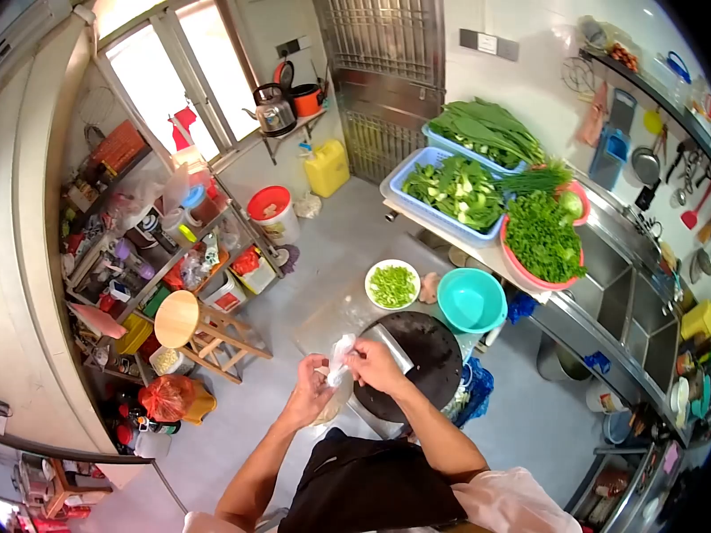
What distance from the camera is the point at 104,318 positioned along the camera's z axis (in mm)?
914

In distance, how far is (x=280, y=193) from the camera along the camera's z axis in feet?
5.79

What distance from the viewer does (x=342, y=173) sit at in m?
2.11

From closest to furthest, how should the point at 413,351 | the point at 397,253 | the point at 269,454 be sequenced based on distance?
the point at 269,454 < the point at 413,351 < the point at 397,253

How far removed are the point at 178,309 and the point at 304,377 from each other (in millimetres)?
875

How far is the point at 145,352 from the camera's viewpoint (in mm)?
1405

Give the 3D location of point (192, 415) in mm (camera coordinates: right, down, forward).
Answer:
(-1071, 1010, 1388)

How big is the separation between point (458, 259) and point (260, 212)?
1.42 m

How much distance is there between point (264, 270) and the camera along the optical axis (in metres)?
1.61

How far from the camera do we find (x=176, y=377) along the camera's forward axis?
1230 mm

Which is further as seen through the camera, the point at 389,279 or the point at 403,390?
the point at 389,279

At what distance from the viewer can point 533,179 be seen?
0.81 meters

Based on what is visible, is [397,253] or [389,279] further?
[397,253]

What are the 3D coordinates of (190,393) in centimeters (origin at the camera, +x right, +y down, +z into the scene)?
(-92.8, 73.2, 123.1)

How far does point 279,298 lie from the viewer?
5.765 ft

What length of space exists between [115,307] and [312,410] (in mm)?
1337

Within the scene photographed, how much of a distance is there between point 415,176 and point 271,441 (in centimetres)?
94.5

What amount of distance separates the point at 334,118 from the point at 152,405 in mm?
2400

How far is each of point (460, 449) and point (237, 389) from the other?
1.47 meters

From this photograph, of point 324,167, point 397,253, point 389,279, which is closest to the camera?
point 389,279

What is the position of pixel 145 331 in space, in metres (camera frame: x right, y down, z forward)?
(-1.400, 0.439, 1.398)

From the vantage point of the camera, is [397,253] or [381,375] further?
[397,253]

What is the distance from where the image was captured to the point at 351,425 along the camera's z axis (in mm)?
1378
